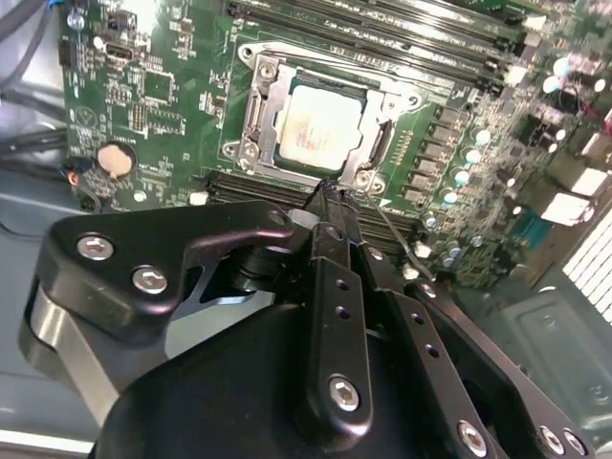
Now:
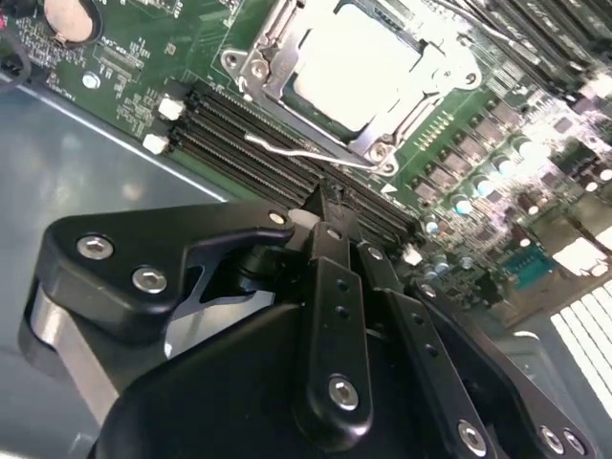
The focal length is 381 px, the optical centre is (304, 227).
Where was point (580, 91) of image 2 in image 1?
[503, 81]
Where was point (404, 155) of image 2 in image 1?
[386, 173]
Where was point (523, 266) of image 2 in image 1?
[527, 229]
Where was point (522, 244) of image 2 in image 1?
[515, 212]
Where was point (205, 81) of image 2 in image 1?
[216, 170]
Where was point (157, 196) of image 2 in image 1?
hidden
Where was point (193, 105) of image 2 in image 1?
[213, 191]
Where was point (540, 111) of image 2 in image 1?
[482, 104]
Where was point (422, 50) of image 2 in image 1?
[365, 95]
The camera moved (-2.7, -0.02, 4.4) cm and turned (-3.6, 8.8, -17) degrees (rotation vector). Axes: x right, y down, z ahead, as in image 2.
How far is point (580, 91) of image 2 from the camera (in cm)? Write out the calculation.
Same point in image 1: (503, 81)
Lens distortion: small
Corrected for the turn = (503, 81) rotated by (3.6, -8.8, 17) degrees = (472, 118)
Parallax in x = 472 - 580 = -108 px
Pixels from centre = 472 - 304 = 168 px
Depth = (focal length × move right - pixels from centre × move ahead) / parallax = (381 × (-2.7) - 168 × 4.4) / (-108) = (-1028.7 - 739.2) / (-108) = -1767.9 / (-108) = 16.4 cm
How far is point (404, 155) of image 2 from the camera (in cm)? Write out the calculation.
Same point in image 1: (386, 173)
Lens distortion: small
Corrected for the turn = (386, 173) rotated by (3.6, -8.8, 17) degrees = (343, 168)
Parallax in x = 343 - 404 = -61 px
Pixels from centre = 343 - 304 = 39 px
Depth = (focal length × move right - pixels from centre × move ahead) / parallax = (381 × (-2.7) - 39 × 4.4) / (-61) = (-1028.7 - 171.6) / (-61) = -1200.3 / (-61) = 19.7 cm
